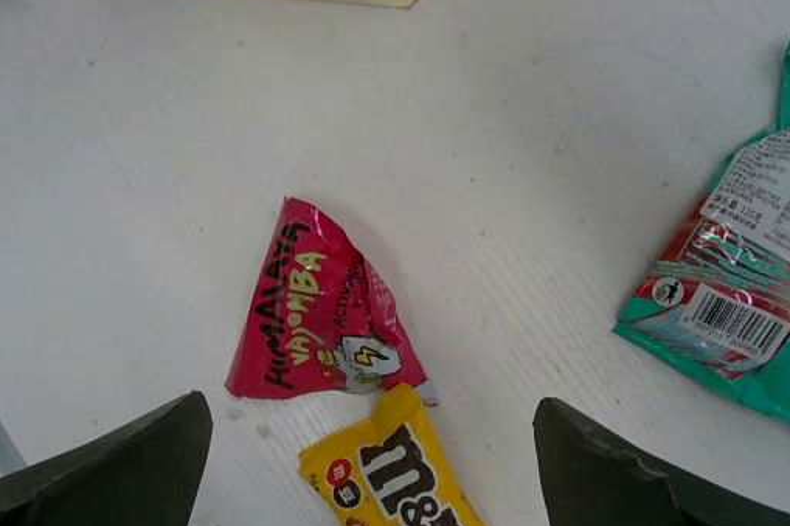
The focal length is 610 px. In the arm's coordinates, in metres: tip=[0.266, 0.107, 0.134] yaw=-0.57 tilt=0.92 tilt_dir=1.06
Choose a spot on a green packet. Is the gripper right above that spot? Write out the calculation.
Green packet: pixel (762, 303)
Where the gripper would land: (400, 391)
Offset right in the picture ≈ 0.141 m
Offset up in the picture ≈ 0.036 m
Picture right, in the arm's axes = (cos(yaw), sin(yaw)) = (cos(-0.57), sin(-0.57)) = (0.842, -0.540)
Picture up, in the arm's axes = (-sin(yaw), cos(yaw)) = (0.540, 0.842)
Move = offset right * picture right + offset up * picture up = 0.141 * (0.842, -0.540) + 0.036 * (0.540, 0.842) = (0.138, -0.046) m
Goal = tip + move = (0.266, 0.107) + (0.138, -0.046) = (0.404, 0.061) m
Length of the move = sqrt(0.138^2 + (-0.046)^2) = 0.145 m
Lined up (within 0.02 m)? 0.145 >= 0.02, so no
